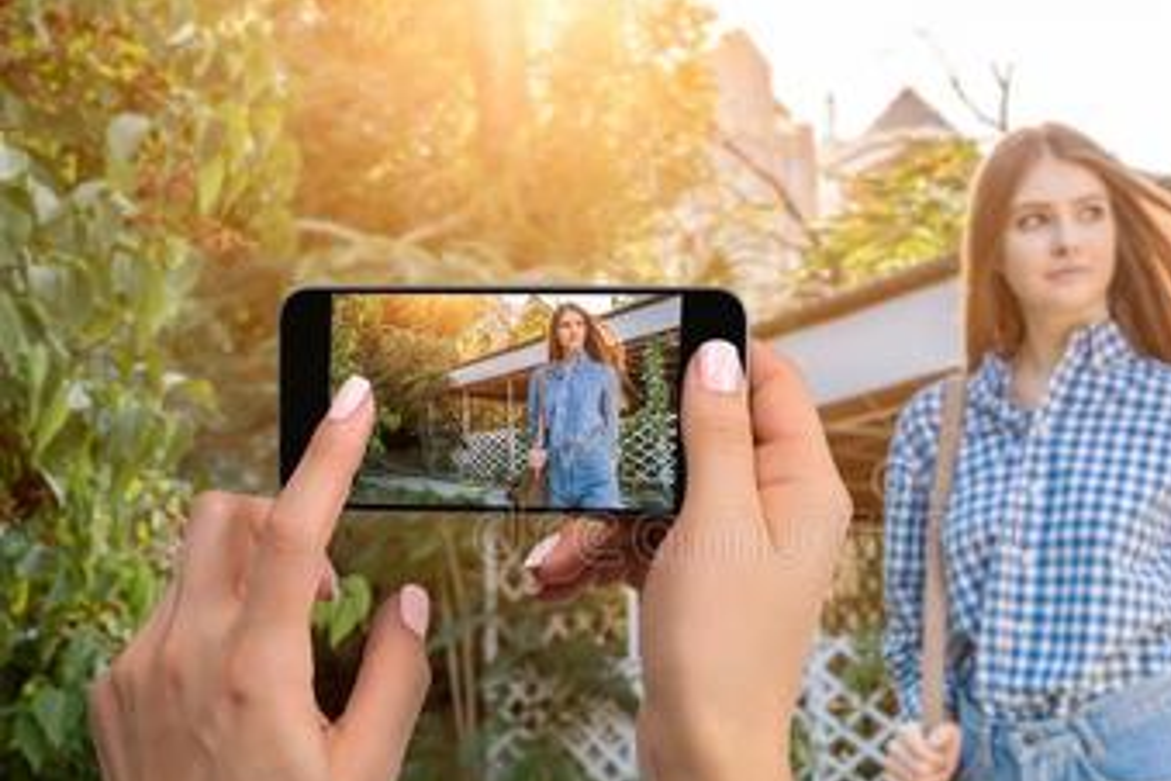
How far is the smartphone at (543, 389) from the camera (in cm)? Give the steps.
Opposite edges: (279, 354), (745, 354)
Physical span across the line of sight ≈ 19.7 cm
Span in pixels = 745 - 279 = 466 px
Focal length ≈ 2130 px
Depth = focal length · physical span / span in pixels = 2130 · 19.7 / 466 = 90.0 cm
